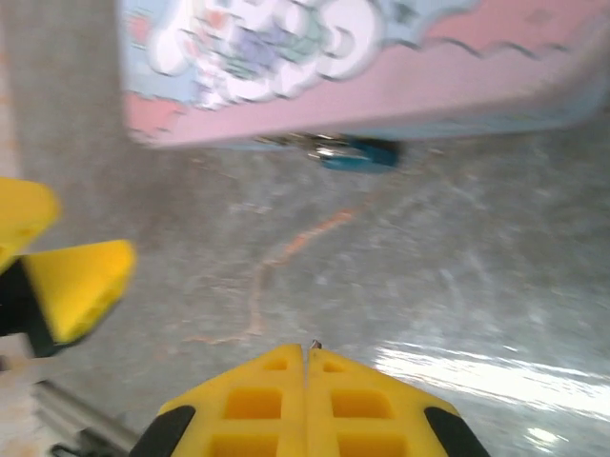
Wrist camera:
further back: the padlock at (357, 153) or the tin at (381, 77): The padlock
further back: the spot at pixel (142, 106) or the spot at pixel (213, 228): The spot at pixel (213, 228)
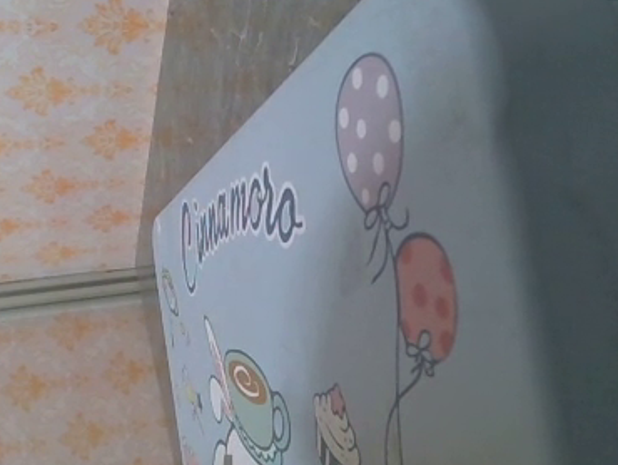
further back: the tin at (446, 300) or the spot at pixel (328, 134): The spot at pixel (328, 134)
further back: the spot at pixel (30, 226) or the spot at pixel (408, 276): The spot at pixel (30, 226)
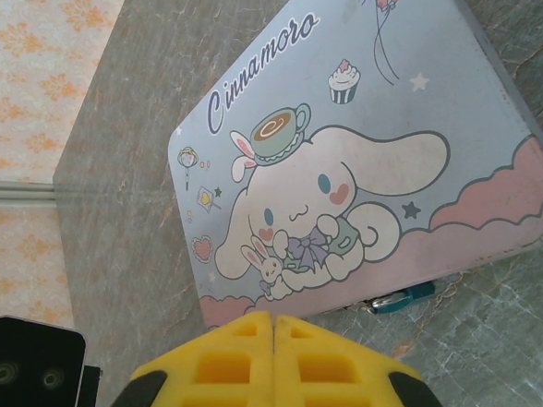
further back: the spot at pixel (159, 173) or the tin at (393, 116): The spot at pixel (159, 173)
